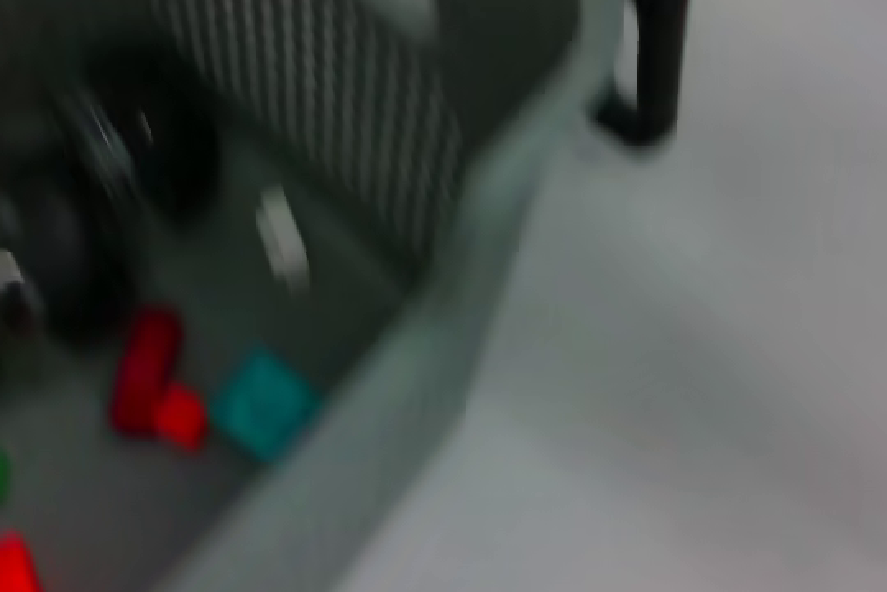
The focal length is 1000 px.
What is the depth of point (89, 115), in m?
0.362
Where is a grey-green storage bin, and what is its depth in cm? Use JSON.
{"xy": [399, 43], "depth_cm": 31.9}
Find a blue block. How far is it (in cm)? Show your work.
Location: (268, 405)
Edges: (239, 441), (292, 370)
Span in the image = √((292 − 239)² + (441 − 370)²) = 89 px
Physical span ≈ 3.3 cm
Depth = focal length × physical span ÷ span in the image = 1000 × 3.3 ÷ 89 = 37.1 cm
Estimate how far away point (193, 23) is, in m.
0.399
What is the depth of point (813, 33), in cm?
47.6
